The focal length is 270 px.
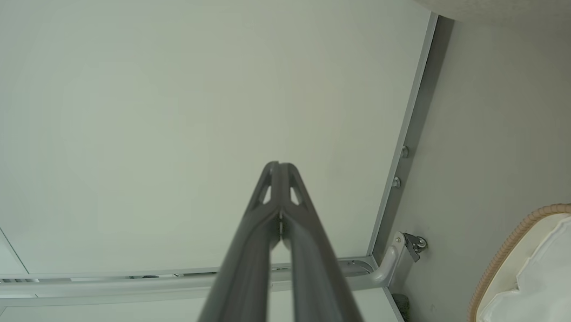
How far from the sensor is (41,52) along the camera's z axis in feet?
1.690

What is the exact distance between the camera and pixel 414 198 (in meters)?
0.829

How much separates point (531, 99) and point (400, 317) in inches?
25.29

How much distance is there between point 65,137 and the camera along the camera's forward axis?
24.22 inches

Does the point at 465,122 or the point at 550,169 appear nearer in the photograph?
the point at 550,169

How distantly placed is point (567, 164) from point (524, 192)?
9.1 centimetres

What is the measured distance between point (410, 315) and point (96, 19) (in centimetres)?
116.2

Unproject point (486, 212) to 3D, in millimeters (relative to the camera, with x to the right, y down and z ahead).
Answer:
(423, 109, 574)

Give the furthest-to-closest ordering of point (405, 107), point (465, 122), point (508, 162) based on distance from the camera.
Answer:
point (405, 107) → point (465, 122) → point (508, 162)

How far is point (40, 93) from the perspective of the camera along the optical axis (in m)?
0.555

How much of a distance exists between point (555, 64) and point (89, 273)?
1.299 m

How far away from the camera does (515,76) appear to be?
1.622 ft

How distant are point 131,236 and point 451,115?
0.959 meters

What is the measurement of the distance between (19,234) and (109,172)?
391mm

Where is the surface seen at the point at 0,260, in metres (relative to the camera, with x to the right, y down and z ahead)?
(-0.901, 0.318, 0.762)

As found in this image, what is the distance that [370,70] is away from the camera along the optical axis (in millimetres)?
644

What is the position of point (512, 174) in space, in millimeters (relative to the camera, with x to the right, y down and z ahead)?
(430, 25, 512)

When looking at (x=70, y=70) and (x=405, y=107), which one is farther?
(x=405, y=107)

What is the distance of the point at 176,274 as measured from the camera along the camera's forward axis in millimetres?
907

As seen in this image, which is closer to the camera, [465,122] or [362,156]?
[465,122]

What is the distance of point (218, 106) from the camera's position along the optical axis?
0.639 m

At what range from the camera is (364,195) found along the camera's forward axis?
2.774ft

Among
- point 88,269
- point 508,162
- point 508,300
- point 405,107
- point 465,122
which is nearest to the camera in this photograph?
point 508,300
